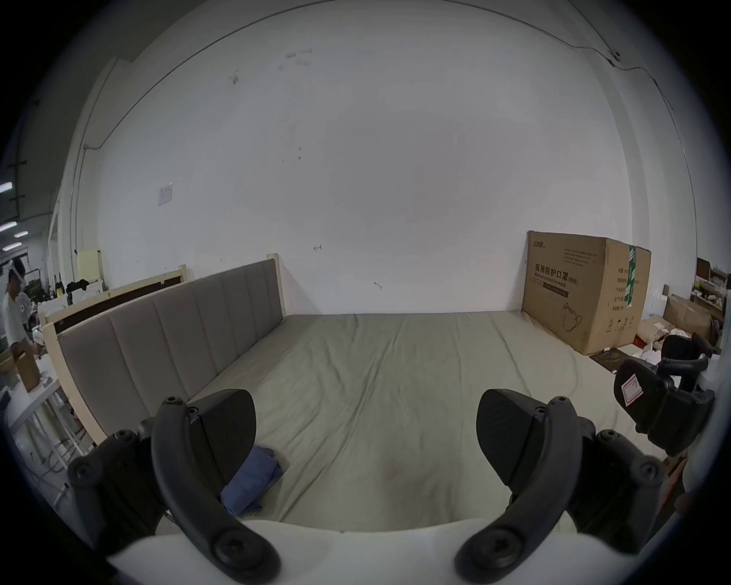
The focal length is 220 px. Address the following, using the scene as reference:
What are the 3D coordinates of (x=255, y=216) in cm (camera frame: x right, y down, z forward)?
(-66.9, -47.0, 115.6)

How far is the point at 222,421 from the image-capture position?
6.2 cm

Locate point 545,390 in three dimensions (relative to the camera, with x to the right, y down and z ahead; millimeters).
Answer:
(550, 297, 471)

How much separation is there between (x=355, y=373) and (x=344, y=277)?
64.2 cm

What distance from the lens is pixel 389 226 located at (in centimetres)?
111.1

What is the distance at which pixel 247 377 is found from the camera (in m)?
0.648

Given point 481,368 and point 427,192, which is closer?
point 481,368

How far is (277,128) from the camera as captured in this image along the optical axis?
0.994m

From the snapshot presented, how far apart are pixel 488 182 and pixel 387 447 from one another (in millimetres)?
1289

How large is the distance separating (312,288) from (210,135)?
139.2 centimetres

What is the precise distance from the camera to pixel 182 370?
0.487 m

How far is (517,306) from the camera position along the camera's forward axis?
1154 mm

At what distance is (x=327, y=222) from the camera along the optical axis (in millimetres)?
1135

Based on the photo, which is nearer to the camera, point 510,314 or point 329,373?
point 329,373

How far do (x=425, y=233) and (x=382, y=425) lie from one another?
949mm

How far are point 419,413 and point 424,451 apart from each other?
12.4 centimetres

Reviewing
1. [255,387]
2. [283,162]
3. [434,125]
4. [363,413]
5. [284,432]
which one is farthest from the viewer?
[283,162]

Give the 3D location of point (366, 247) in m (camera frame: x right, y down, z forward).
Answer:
(0.005, -0.247, 1.153)

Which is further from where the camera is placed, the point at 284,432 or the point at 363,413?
the point at 363,413

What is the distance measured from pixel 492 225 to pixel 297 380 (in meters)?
1.216

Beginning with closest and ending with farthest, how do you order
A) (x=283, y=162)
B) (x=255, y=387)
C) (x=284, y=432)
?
(x=284, y=432) → (x=255, y=387) → (x=283, y=162)

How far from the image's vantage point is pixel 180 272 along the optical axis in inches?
47.91

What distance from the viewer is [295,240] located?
1.177 m
